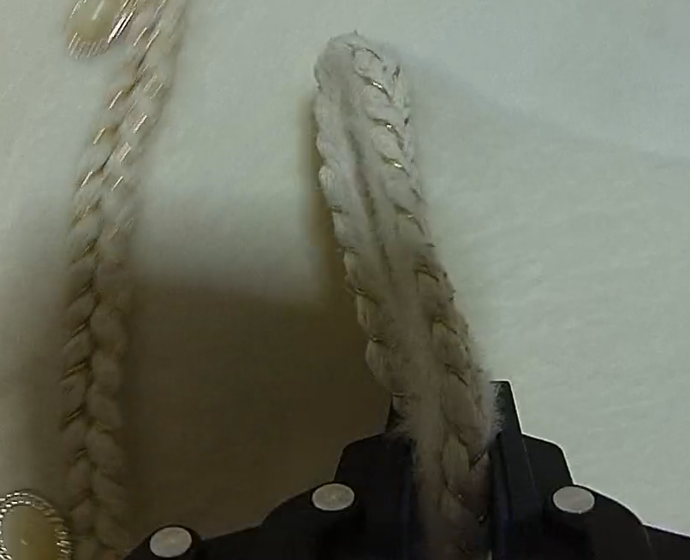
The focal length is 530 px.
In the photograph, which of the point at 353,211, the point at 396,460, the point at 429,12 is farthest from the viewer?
the point at 429,12

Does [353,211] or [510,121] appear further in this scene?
[510,121]

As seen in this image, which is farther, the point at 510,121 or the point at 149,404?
the point at 510,121

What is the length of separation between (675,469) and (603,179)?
0.103m

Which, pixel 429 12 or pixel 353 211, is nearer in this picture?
pixel 353 211

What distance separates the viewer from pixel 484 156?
135 millimetres

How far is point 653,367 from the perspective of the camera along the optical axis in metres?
0.145

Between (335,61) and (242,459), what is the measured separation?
92 mm

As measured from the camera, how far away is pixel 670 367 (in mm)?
147

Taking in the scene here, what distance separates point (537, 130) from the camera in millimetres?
142

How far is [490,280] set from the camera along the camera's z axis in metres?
0.131

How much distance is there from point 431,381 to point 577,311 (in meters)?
0.066

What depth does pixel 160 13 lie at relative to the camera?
10.8 cm

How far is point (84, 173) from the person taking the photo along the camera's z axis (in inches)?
3.98

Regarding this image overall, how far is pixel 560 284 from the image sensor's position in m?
0.138

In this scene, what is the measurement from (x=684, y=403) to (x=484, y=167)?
10.6cm

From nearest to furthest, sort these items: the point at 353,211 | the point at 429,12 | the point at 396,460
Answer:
the point at 396,460
the point at 353,211
the point at 429,12

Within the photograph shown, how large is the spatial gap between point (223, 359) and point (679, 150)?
0.169m

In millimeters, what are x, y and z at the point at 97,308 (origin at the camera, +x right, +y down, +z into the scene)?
(-52, 6, 102)

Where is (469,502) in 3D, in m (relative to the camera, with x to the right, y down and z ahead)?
(0.021, 0.040, 0.087)

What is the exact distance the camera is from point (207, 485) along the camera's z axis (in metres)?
0.107

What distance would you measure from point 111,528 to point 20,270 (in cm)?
5.7

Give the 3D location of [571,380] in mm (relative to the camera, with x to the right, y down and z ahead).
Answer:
(62, 29, 136)
